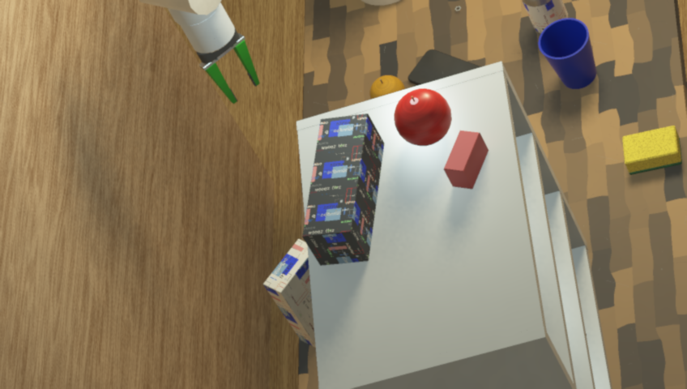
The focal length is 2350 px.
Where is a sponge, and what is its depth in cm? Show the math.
Location: (652, 150)
Edge pixels: (624, 156), (679, 144)
Span in pixels = √((679 - 624)² + (156 - 144)²) = 56 px
Actual span ≈ 8.9 cm
Distance from the camera = focal length · actual span / span in pixels = 2350 · 8.9 / 56 = 373.5 cm
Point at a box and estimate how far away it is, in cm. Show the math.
Location: (343, 190)
Edge pixels: (333, 263), (353, 115)
Span in pixels = √((353 - 333)² + (263 - 115)²) = 149 px
Actual span ≈ 21.3 cm
Distance from the camera = focal length · actual span / span in pixels = 2350 · 21.3 / 149 = 335.9 cm
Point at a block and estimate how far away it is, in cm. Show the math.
Location: (466, 160)
Edge pixels: (454, 186), (477, 132)
Span in pixels = √((477 - 454)² + (186 - 132)²) = 59 px
Actual span ≈ 8.0 cm
Distance from the camera = focal length · actual span / span in pixels = 2350 · 8.0 / 59 = 318.6 cm
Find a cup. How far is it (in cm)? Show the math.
Location: (569, 52)
Edge pixels: (559, 19), (574, 88)
Span in pixels = √((574 - 559)² + (88 - 19)²) = 71 px
Actual span ≈ 11.6 cm
Distance from the camera = focal length · actual span / span in pixels = 2350 · 11.6 / 71 = 383.9 cm
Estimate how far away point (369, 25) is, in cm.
410.6
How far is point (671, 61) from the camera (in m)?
3.827
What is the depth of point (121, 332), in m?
3.832
